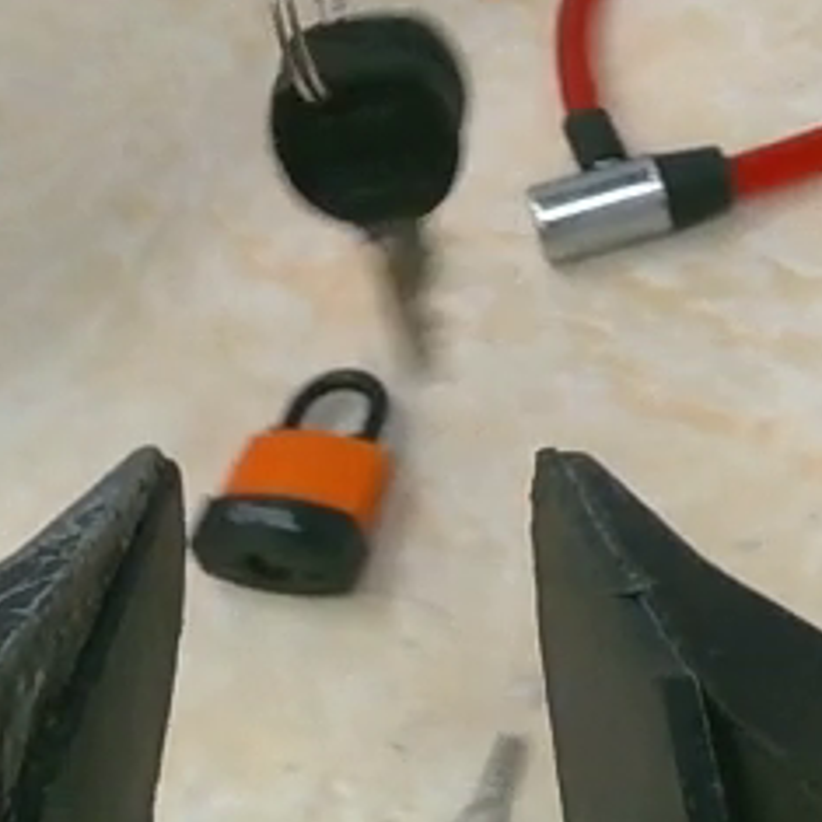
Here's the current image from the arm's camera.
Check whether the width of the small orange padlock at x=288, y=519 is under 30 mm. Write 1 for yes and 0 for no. 0
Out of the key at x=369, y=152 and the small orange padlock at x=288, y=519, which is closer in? The key
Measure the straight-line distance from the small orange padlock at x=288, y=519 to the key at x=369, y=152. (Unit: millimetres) 215 mm
